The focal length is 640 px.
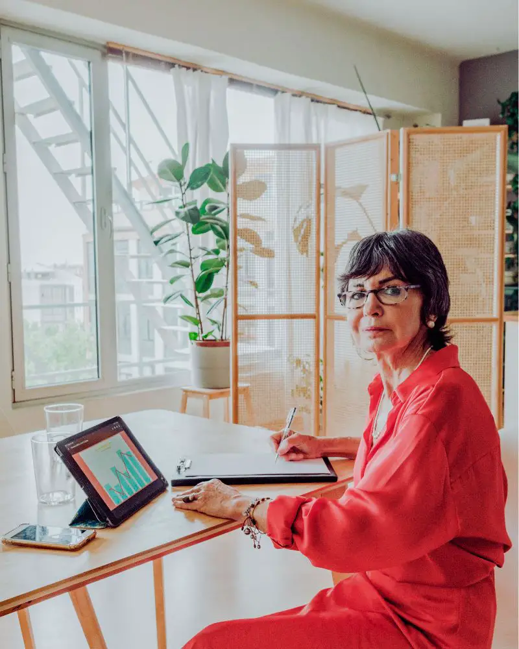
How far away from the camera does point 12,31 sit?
3.28 m

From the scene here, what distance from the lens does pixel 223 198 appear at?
4.31 meters

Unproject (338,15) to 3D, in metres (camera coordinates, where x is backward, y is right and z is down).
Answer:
(-4.45, 0.55, -2.15)

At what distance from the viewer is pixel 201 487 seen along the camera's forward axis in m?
1.24

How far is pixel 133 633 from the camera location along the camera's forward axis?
2006 millimetres

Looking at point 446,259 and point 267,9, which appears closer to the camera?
point 446,259

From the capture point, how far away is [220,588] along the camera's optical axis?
2322 millimetres

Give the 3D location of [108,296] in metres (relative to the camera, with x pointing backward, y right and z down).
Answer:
(-3.79, -0.90, -0.16)

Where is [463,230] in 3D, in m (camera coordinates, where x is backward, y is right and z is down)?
(-3.39, 1.08, -0.50)

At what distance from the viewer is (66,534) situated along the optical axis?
3.53 ft

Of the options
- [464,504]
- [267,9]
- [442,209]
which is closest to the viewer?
[464,504]

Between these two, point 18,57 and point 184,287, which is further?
point 184,287

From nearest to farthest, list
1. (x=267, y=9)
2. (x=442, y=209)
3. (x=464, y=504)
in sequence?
(x=464, y=504)
(x=442, y=209)
(x=267, y=9)

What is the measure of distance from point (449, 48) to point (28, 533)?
5257 mm

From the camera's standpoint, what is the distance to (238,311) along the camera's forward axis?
3.44 meters

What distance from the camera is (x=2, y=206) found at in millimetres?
3244

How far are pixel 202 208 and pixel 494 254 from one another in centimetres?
170

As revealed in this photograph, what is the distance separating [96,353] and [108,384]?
197 mm

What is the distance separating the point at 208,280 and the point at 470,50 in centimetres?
320

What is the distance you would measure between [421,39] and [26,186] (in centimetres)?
330

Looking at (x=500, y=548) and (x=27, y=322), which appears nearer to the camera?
(x=500, y=548)

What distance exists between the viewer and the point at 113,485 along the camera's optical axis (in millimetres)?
1194

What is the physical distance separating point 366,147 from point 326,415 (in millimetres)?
1478
